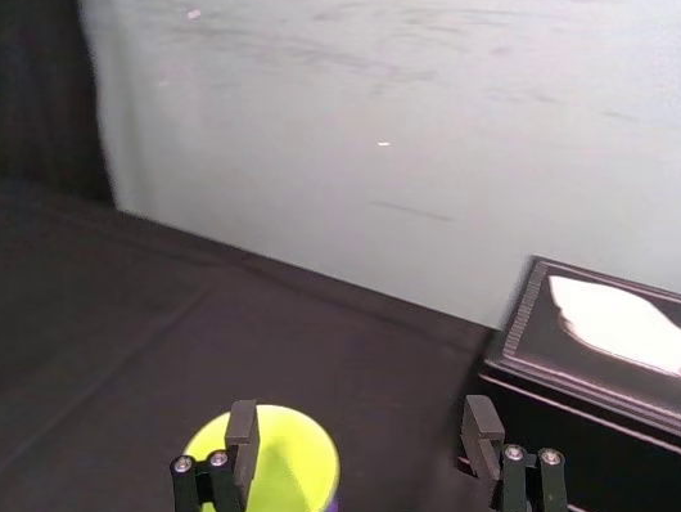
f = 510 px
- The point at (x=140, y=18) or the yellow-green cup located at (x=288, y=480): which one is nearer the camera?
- The yellow-green cup located at (x=288, y=480)
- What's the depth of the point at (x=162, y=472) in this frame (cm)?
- 31.4 cm
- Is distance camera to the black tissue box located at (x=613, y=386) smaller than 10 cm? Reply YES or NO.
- NO
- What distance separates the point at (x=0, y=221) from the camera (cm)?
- 56.9 cm
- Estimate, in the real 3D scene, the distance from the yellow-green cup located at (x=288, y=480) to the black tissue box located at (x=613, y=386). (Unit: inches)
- 6.8 in
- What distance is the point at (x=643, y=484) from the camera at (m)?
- 0.259 m
